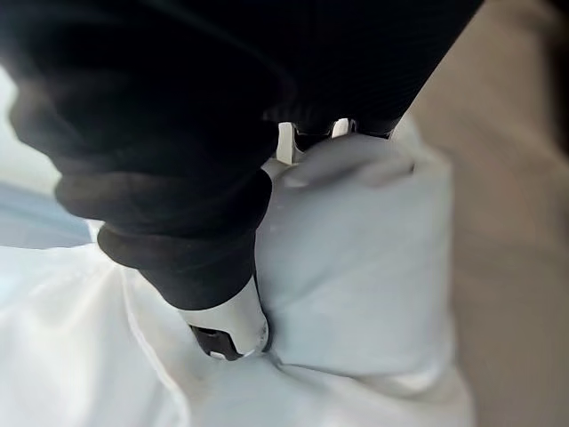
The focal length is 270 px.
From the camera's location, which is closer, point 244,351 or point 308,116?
point 308,116

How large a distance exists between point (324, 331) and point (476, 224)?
3.68 inches

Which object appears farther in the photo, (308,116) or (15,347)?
(15,347)

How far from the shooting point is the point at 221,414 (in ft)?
0.342

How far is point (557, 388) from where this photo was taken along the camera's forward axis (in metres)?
0.111

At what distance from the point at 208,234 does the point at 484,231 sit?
0.136 m

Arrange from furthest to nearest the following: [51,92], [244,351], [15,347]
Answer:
[15,347] → [244,351] → [51,92]

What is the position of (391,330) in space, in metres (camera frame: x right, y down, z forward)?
(0.046, 0.042, 0.107)

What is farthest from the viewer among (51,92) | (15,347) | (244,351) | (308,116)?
(15,347)

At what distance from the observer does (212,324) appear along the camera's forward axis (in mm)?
81

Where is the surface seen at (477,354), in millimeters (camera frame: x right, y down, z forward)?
(86, 56, 115)

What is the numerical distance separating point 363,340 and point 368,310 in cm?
1.2

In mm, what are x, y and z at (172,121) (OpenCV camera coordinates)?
(-17, -17, 44)

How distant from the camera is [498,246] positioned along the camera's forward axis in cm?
13.0

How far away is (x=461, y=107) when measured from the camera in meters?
0.144

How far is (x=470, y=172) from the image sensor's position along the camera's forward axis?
5.43 inches

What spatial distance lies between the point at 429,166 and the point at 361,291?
0.167ft

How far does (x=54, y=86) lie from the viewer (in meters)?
0.039

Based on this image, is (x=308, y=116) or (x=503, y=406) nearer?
(x=308, y=116)

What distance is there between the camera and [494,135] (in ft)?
0.472

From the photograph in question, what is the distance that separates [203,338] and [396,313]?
7.3 cm

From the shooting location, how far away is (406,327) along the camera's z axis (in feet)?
0.356
